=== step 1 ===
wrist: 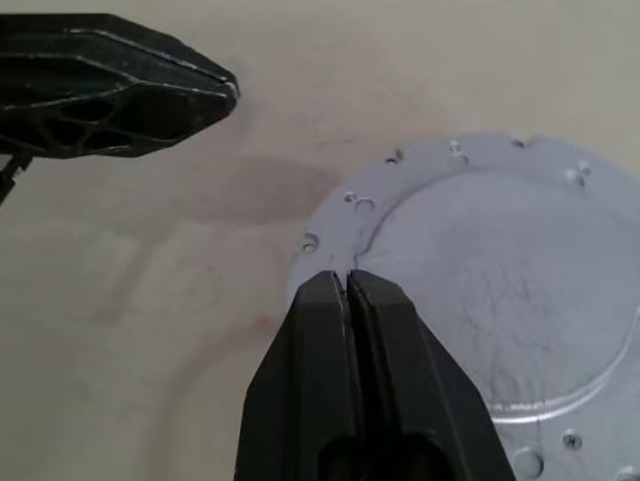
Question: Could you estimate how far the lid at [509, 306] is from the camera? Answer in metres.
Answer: Approx. 0.101 metres.

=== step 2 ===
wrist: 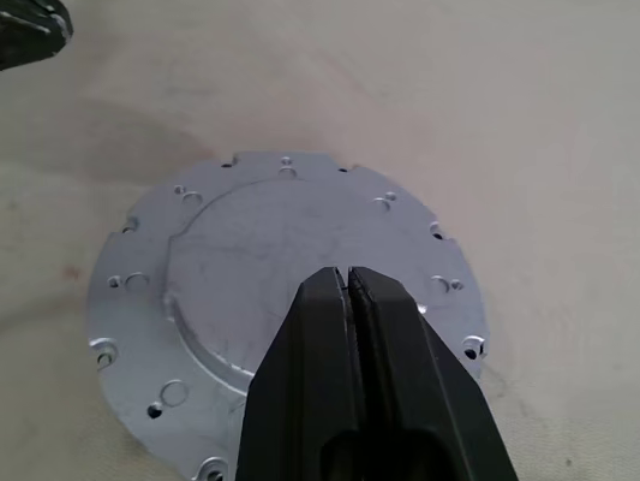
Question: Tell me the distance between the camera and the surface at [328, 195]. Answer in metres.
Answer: Approx. 0.129 metres.

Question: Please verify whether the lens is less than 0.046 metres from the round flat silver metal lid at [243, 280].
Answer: Nope.

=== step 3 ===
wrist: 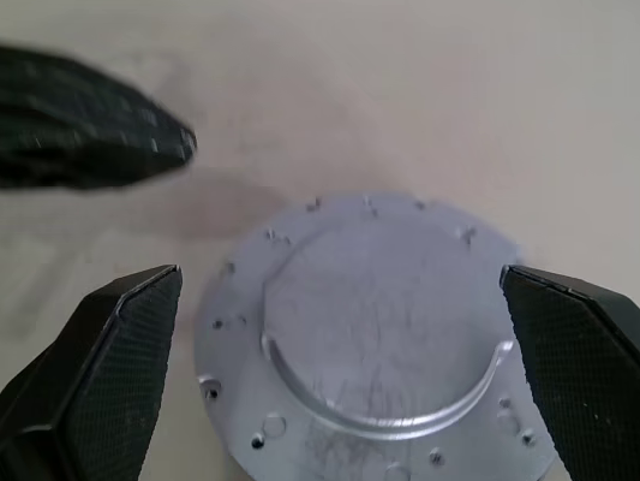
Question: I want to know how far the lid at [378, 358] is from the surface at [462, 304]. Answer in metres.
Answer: Approx. 0.025 metres.

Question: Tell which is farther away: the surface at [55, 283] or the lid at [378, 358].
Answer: The surface at [55, 283].

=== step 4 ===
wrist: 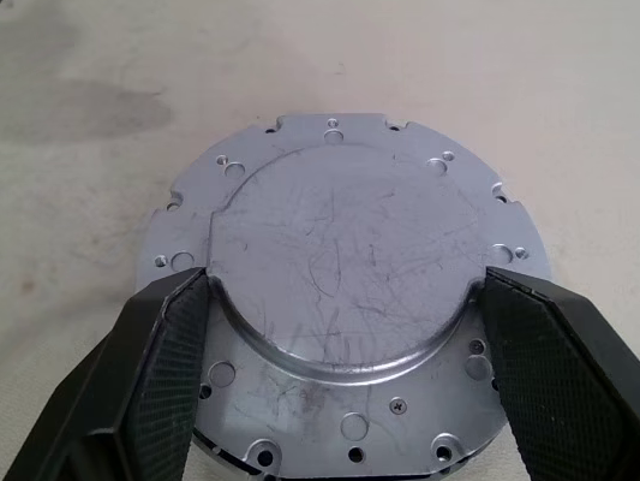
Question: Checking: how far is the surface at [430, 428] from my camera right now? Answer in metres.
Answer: Approx. 0.086 metres.

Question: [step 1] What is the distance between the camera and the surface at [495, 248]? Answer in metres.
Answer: Approx. 0.109 metres.

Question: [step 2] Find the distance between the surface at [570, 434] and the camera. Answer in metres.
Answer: Approx. 0.139 metres.

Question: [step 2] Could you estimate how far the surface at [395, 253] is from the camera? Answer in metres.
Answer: Approx. 0.122 metres.

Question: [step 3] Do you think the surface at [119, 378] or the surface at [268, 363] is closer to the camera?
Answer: The surface at [119, 378].

